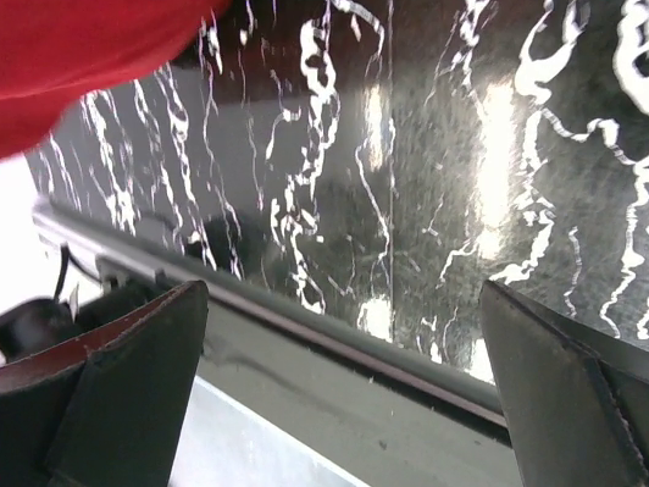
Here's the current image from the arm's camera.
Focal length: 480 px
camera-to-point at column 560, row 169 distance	20.9 cm
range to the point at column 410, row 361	32.3 cm
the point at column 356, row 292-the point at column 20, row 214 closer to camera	The point at column 356, row 292
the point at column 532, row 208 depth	22.5 cm
